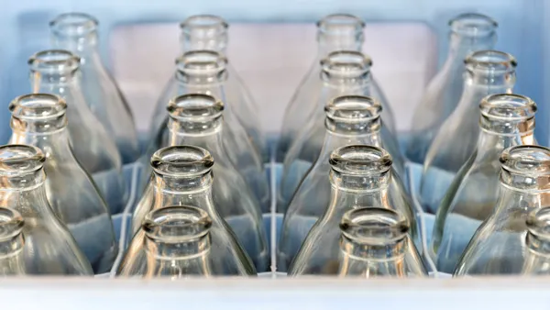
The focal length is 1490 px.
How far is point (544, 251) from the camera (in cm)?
62.0
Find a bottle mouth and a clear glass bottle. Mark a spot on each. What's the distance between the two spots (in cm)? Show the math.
Bottle mouth: pixel (374, 226), depth ~ 62.1 cm
Clear glass bottle: pixel (66, 176), depth ~ 75.9 cm
Offset in the image plane ~ 14.9 cm
Depth offset = 75.9 - 62.1 = 13.8 cm
Distance = sqrt(offset in the image plane**2 + depth offset**2) = sqrt(14.9**2 + 13.8**2) = 20.3 cm
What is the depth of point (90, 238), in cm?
76.5
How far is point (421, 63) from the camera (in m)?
0.959
